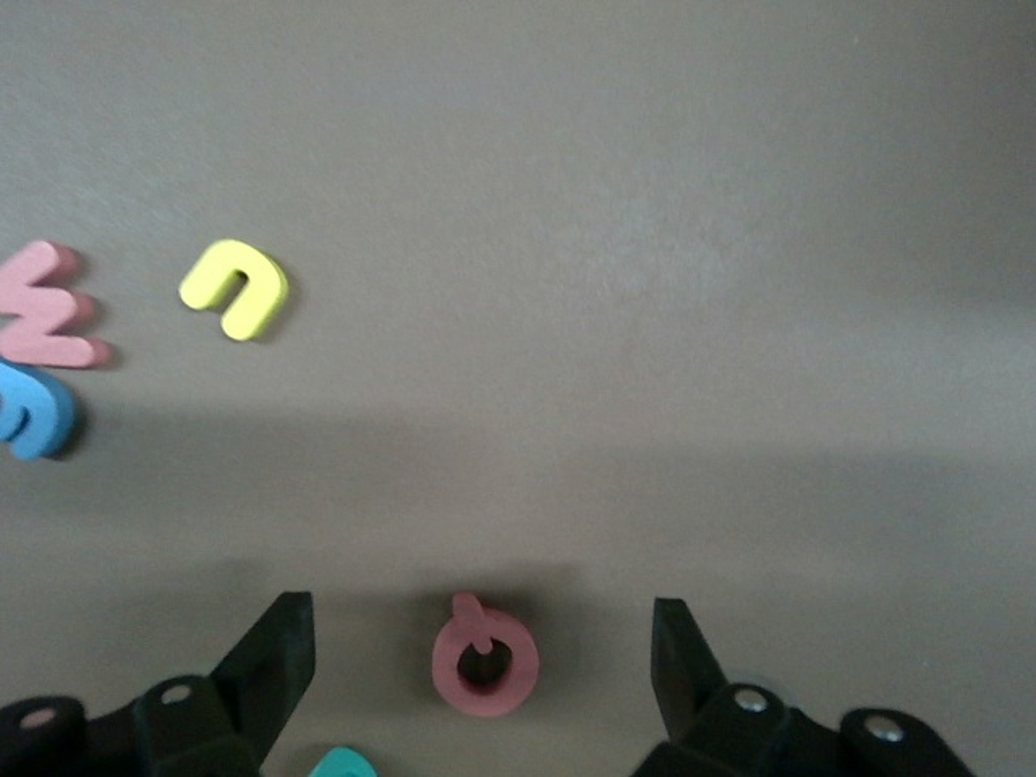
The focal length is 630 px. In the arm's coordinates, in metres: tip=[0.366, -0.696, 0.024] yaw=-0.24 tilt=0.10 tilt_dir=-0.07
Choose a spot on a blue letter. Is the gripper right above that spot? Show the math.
Blue letter: at (29, 413)
Spot straight below the gripper: (480, 588)
Error right in the image ≈ -0.125 m
Error up in the image ≈ 0.059 m
Image right, in the arm's axes = (cos(yaw), sin(yaw)) = (cos(-0.24), sin(-0.24)) = (0.971, -0.238)
Image up, in the arm's axes = (-sin(yaw), cos(yaw)) = (0.238, 0.971)
Move = error right * image right + error up * image up = -0.125 * (0.971, -0.238) + 0.059 * (0.238, 0.971) = (-0.107, 0.087) m
Target = tip + move = (0.366, -0.696) + (-0.107, 0.087) = (0.259, -0.609) m
Length of the move = sqrt((-0.107)^2 + 0.087^2) = 0.138 m
Lined up (within 0.02 m)? 0.138 >= 0.02, so no
